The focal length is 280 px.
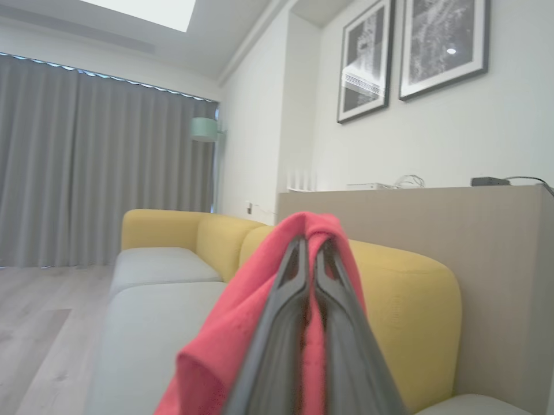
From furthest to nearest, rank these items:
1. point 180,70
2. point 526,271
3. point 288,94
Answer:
point 180,70 > point 288,94 > point 526,271

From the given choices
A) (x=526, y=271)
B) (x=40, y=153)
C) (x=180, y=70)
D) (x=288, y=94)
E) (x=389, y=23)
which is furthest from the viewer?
(x=180, y=70)

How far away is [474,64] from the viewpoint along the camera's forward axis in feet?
3.28

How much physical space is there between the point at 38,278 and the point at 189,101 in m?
2.23

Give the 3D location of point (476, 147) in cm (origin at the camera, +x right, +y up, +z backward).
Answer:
(76.7, 23.2, -99.1)

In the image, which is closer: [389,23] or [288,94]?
[389,23]

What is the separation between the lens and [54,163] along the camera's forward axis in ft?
9.26

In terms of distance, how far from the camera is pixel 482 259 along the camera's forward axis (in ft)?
2.33

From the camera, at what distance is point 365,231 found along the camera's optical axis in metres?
1.14

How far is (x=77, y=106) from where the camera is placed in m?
2.90

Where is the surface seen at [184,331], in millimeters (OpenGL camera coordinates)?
(-286, -384, -910)

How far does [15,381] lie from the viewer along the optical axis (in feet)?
3.84

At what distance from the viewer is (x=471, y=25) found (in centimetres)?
101.9

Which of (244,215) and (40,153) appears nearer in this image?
(244,215)

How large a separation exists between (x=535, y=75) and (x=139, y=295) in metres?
1.72

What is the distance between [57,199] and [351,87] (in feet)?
9.39

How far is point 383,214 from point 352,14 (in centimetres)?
147.9

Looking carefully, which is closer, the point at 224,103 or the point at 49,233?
the point at 49,233

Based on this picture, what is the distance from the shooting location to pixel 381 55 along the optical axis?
4.801 feet

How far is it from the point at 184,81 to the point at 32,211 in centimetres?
198.7

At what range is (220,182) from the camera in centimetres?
320.0

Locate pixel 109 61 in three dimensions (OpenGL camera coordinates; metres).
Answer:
(-1.724, 1.509, -2.970)

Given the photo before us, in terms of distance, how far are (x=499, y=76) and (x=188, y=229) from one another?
7.506 feet
